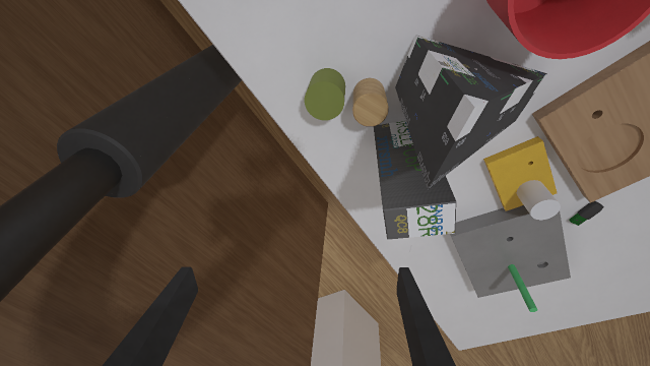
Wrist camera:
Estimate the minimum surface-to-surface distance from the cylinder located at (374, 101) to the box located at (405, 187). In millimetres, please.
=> 18 mm
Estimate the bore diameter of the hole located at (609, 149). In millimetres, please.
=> 52 mm
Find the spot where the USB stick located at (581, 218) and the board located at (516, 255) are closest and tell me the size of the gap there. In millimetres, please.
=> 13 mm
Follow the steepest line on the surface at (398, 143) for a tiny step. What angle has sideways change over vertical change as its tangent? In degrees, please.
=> 0 deg
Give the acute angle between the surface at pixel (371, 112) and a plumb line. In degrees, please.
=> 90 deg
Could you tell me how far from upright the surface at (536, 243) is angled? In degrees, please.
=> 90 deg
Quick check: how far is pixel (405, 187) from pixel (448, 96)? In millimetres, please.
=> 74 mm
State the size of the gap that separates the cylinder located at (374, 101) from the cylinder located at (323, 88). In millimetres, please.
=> 7 mm
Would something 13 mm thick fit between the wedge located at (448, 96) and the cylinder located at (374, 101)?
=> Nope
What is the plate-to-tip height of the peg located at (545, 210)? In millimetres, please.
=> 32 mm
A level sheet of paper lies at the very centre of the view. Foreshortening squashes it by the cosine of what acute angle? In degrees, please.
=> 36 deg
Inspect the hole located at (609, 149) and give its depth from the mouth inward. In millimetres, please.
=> 4 mm
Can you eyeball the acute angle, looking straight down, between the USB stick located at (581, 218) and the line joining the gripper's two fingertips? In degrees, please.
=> 64 deg
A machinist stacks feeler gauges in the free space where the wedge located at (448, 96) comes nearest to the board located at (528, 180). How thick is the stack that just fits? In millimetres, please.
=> 26 mm
